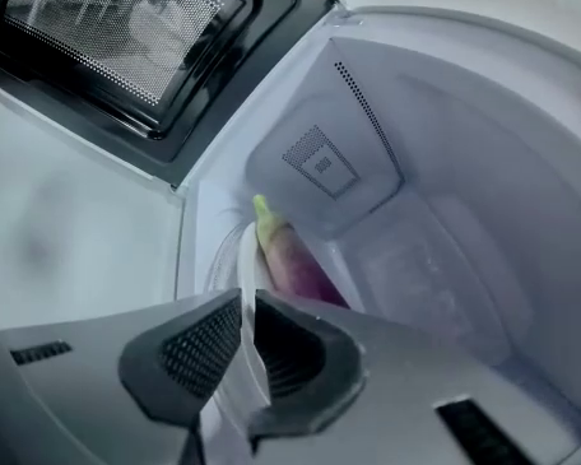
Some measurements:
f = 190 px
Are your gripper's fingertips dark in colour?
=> Yes, your fingertips are dark.
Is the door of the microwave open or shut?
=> The door is open.
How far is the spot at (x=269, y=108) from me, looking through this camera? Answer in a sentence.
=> Its depth is about 0.140 m.
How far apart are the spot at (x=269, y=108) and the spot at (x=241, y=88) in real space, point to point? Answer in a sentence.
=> It comes to 0.029 m.
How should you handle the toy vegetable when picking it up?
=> Grip it gently around its thick middle and lift it clear of the plate's rim and the walls.
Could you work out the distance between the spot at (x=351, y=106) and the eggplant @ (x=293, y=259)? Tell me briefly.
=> 0.150 m
